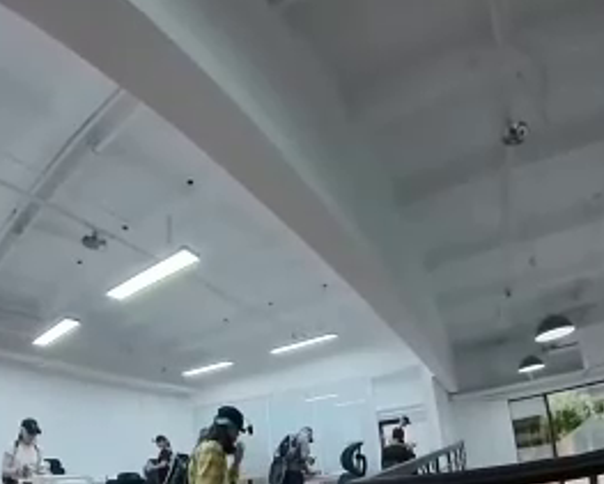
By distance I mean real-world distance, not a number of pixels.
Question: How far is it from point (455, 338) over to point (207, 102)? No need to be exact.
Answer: 7.5 m.

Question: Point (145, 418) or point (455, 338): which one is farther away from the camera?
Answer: Point (455, 338).

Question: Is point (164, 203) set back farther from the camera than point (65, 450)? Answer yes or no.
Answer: No.

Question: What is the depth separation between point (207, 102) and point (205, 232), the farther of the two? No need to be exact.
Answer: 3.1 m.

